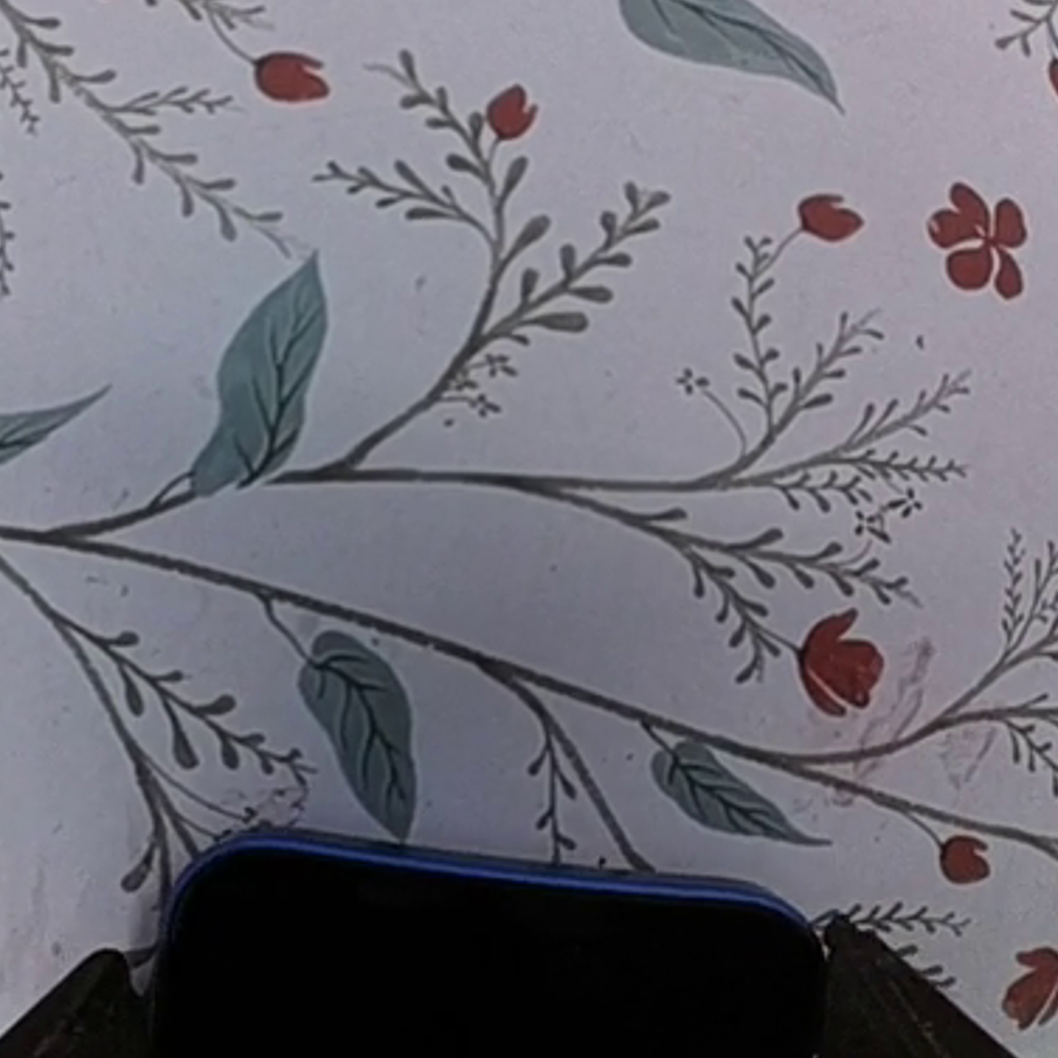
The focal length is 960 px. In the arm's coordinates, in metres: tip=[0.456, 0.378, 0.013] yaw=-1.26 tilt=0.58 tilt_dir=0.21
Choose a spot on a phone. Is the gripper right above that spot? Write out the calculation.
Phone: pixel (389, 1017)
Where the gripper would land: (482, 1001)
Offset right in the picture ≈ -0.010 m
Offset up in the picture ≈ -0.002 m
Picture right, in the arm's axes = (cos(yaw), sin(yaw)) = (cos(-1.26), sin(-1.26)) = (0.306, -0.952)
Picture up, in the arm's axes = (-sin(yaw), cos(yaw)) = (0.952, 0.306)
Move = offset right * picture right + offset up * picture up = -0.010 * (0.306, -0.952) + (-0.002) * (0.952, 0.306) = (-0.005, 0.009) m
New position = tip + move = (0.456, 0.378) + (-0.005, 0.009) = (0.451, 0.387) m
Length of the move = sqrt((-0.005)^2 + 0.009^2) = 0.010 m
Lined up (within 0.02 m)? 0.010 < 0.02, so yes
